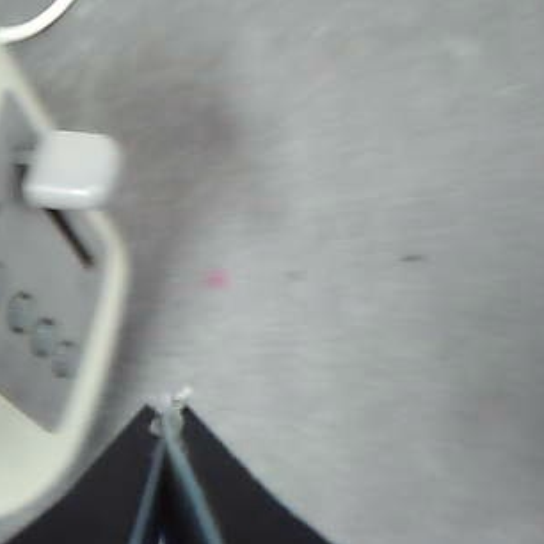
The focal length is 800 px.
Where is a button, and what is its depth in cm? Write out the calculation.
Location: (73, 169)
Edge pixels: (28, 167), (118, 176)
Span in the image = √((118 - 28)² + (176 - 167)²) = 90 px
Real span ≈ 3.0 cm
Depth = focal length · real span / span in the image = 800 · 3.0 / 90 = 26.7 cm
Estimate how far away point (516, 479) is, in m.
0.31
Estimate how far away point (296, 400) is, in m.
0.34
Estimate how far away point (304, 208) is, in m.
0.38
